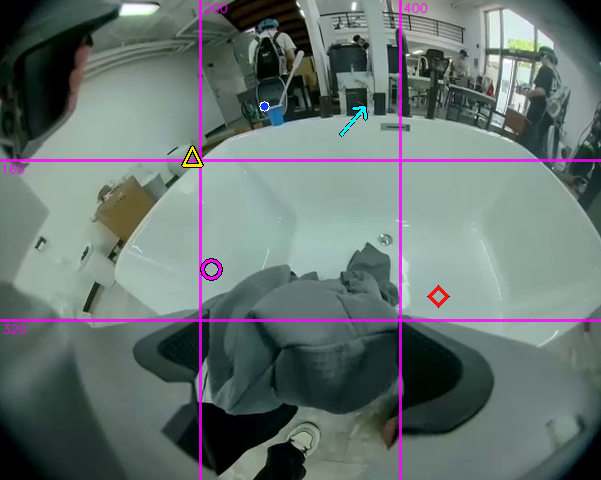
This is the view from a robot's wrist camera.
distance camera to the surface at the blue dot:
54 inches
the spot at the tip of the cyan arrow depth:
58 inches
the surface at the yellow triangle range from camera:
82 inches
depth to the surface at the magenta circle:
19 inches
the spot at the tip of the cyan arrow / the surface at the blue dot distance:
47 inches
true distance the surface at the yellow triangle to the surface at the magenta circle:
105 inches
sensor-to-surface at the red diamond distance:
19 inches
